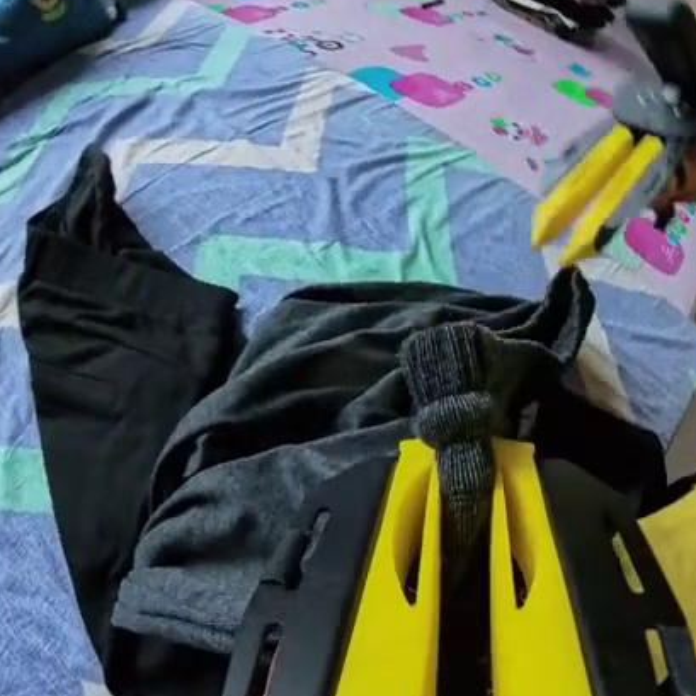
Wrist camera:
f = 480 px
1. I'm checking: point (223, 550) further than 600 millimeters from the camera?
No.
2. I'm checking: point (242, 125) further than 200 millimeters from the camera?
Yes.
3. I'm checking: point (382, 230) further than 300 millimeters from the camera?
Yes.
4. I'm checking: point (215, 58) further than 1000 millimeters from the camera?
No.
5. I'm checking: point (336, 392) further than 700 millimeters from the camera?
No.
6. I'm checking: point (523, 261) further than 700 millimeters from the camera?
No.
